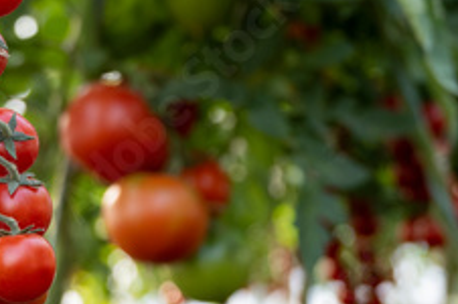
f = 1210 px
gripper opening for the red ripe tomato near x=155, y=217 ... 7.1 centimeters
